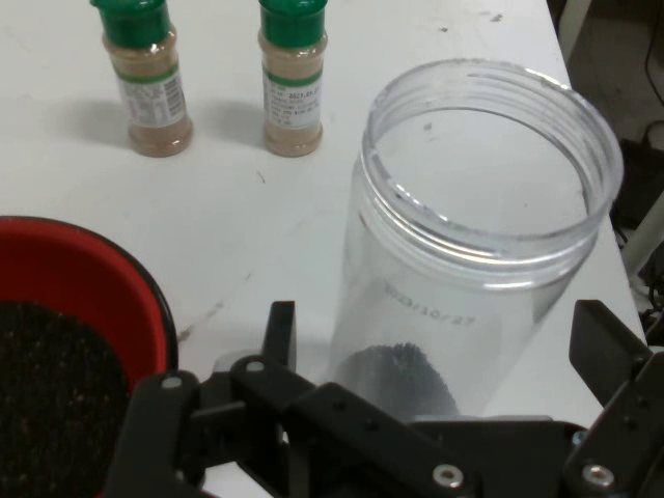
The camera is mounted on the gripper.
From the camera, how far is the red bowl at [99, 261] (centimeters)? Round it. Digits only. 27
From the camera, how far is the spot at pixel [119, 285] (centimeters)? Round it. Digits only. 26
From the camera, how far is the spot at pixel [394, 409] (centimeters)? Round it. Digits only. 21
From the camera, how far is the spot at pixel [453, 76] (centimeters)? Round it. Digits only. 16
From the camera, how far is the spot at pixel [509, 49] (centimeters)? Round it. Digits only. 47
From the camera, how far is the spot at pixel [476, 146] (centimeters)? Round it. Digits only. 16
